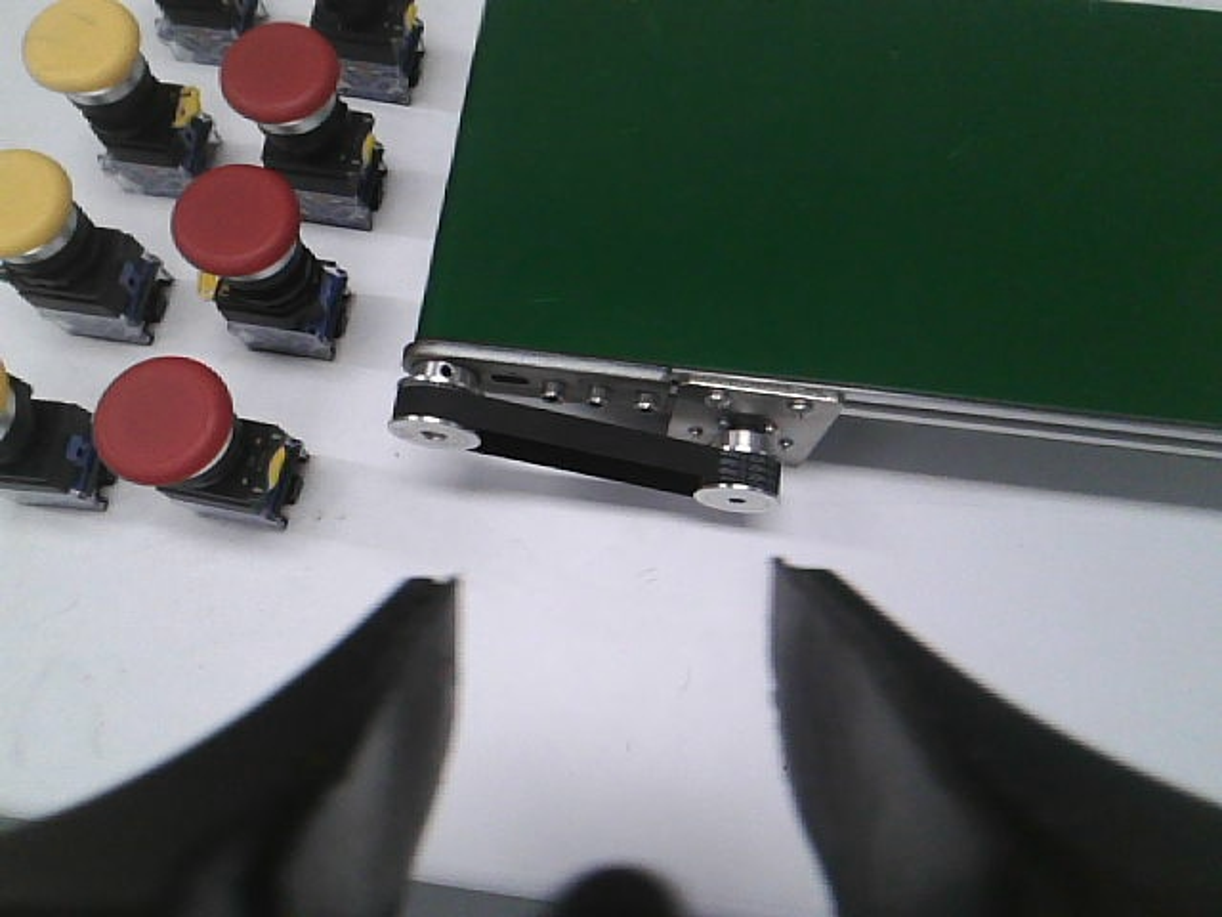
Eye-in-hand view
Does the red mushroom-cap button located at 163,419 measure wider than 90 mm across? -> no
Please estimate how far the red mushroom-cap button located at 163,419 lies from the yellow button located at 83,42. Answer in mm. Leave out the unit. -> 138
Which has the larger depth value, the yellow button located at 83,42 or the red mushroom-cap button located at 163,419? -> yellow button
